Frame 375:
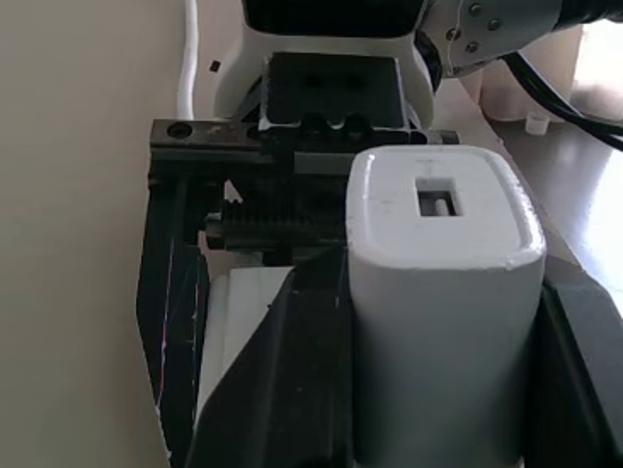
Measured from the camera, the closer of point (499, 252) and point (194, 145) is point (499, 252).
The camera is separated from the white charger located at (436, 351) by 7 cm.
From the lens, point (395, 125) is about 17 cm away.
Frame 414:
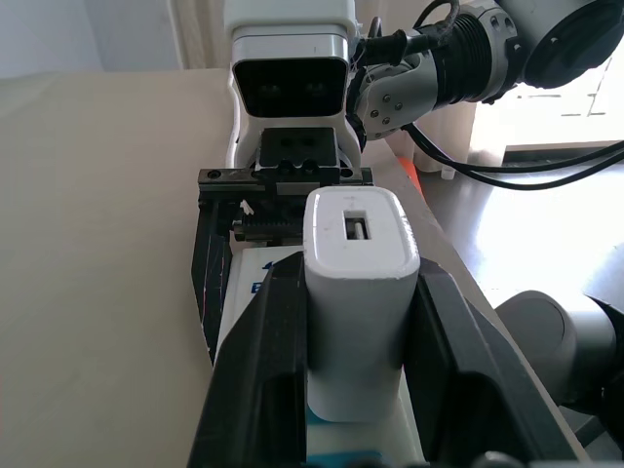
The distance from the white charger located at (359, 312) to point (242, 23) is 10 cm.
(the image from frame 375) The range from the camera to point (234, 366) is 7 cm.
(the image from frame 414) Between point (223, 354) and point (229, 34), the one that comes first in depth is point (223, 354).
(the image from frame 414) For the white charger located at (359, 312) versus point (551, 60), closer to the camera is the white charger located at (359, 312).
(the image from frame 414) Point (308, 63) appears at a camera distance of 13 cm.
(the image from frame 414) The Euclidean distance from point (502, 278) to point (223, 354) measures 130 cm.
